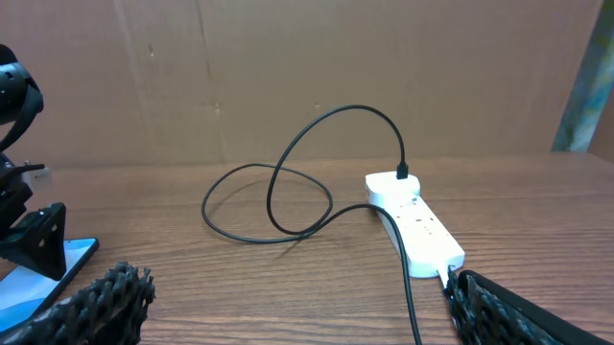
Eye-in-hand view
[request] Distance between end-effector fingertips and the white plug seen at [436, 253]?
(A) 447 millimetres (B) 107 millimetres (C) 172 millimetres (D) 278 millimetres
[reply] (D)
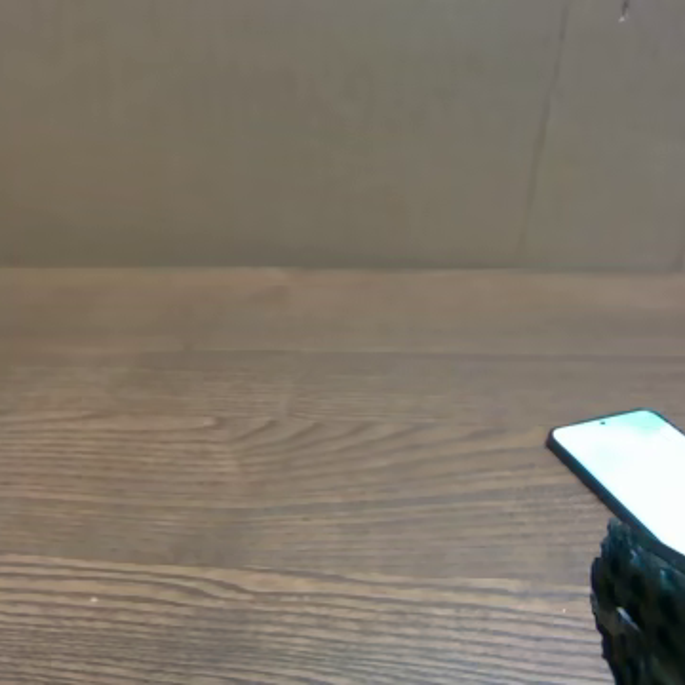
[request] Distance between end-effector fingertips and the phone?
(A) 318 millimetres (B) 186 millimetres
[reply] (A)
